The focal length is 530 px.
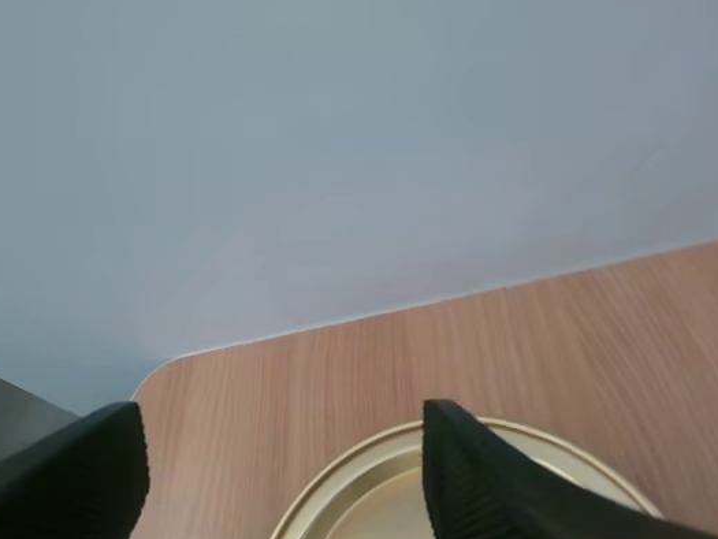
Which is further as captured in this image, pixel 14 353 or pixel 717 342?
pixel 14 353

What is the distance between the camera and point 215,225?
0.299 metres

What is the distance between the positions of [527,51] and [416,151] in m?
0.065

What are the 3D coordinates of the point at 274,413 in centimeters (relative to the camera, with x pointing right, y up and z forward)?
(-5.7, -9.6, 35.0)

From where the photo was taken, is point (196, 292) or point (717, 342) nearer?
point (717, 342)

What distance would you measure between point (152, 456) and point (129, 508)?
28.9cm

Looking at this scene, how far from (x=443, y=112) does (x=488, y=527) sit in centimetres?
20.3

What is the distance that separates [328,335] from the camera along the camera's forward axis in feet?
1.230

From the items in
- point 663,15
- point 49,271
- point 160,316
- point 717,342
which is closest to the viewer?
point 663,15

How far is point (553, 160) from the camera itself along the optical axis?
0.272 metres

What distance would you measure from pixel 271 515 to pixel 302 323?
0.428ft

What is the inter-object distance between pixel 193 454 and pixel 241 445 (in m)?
0.037

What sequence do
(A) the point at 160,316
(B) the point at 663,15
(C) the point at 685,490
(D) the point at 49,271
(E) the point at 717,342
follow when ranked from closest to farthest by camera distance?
1. (B) the point at 663,15
2. (C) the point at 685,490
3. (E) the point at 717,342
4. (D) the point at 49,271
5. (A) the point at 160,316

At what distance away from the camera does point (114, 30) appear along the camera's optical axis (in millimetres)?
209

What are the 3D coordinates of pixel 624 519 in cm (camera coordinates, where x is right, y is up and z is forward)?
(3.2, -3.0, 6.3)

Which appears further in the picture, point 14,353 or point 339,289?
point 14,353

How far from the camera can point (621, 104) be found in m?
0.247

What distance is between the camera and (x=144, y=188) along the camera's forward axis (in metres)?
0.274

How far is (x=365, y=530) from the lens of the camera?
215mm

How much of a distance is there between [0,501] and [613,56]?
25.3 cm

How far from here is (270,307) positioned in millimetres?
364

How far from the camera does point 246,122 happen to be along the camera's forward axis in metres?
0.246

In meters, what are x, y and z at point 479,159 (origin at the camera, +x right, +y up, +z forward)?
(0.060, 0.055, 0.269)
